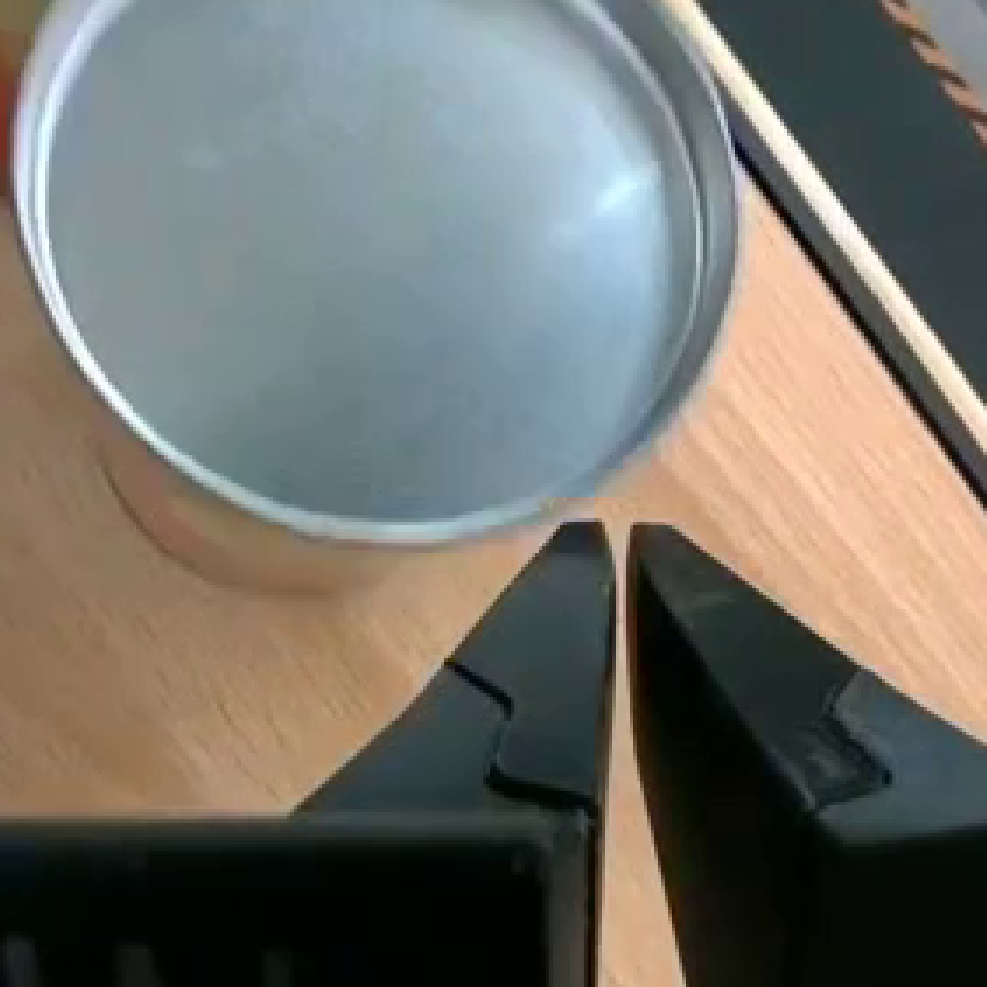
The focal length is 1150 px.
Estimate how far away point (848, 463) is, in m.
0.219
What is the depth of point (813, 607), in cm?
21.1
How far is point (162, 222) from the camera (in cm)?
9.7
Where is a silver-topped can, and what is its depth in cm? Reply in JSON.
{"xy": [379, 208], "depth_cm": 10.2}
